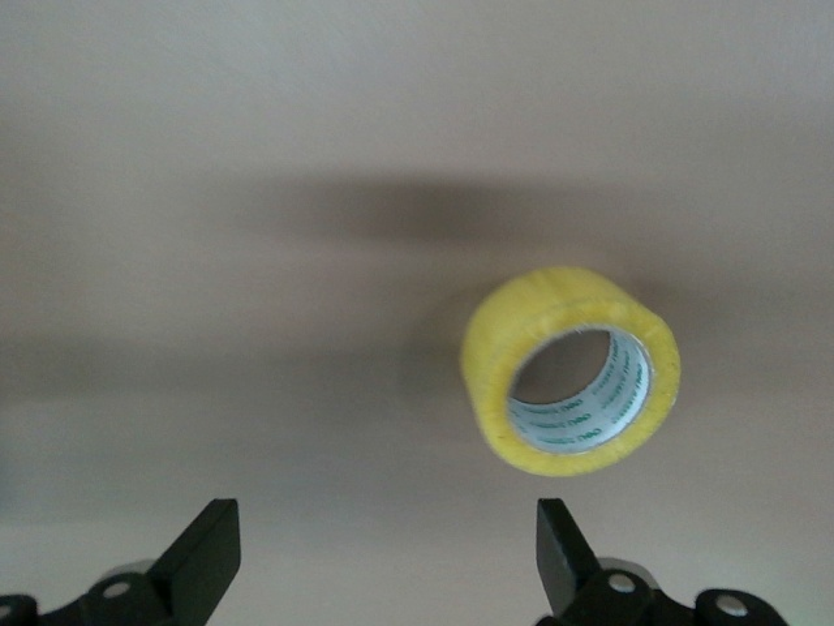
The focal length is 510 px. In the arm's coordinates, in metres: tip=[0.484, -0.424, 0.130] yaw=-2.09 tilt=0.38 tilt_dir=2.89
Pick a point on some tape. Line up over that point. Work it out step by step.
Tape: pixel (580, 433)
Where the gripper would land: (376, 324)
Offset right in the picture ≈ 0.114 m
Offset up in the picture ≈ -0.062 m
Picture right, in the arm's axes = (cos(yaw), sin(yaw)) = (cos(-2.09), sin(-2.09)) = (-0.496, -0.868)
Picture up, in the arm's axes = (-sin(yaw), cos(yaw)) = (0.868, -0.496)
Move = offset right · picture right + offset up · picture up = 0.114 · (-0.496, -0.868) + (-0.062) · (0.868, -0.496) = (-0.110, -0.068) m
New position = tip + move = (0.484, -0.424) + (-0.110, -0.068) = (0.374, -0.492) m
Length of the move = √((-0.110)² + (-0.068)²) = 0.129 m
Already lined up (within 0.02 m)? 0.129 ≥ 0.02, so no
